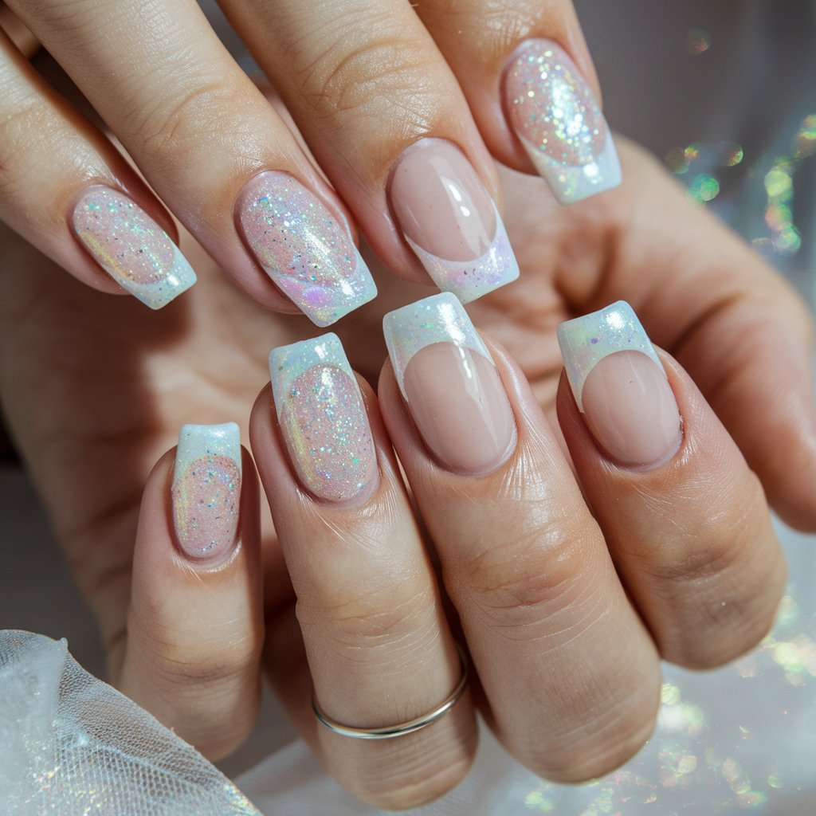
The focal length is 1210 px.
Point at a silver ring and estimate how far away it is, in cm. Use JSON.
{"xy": [403, 724], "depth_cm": 14.2}
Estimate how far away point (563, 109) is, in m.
0.143
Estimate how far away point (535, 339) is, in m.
0.176
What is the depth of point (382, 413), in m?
0.138
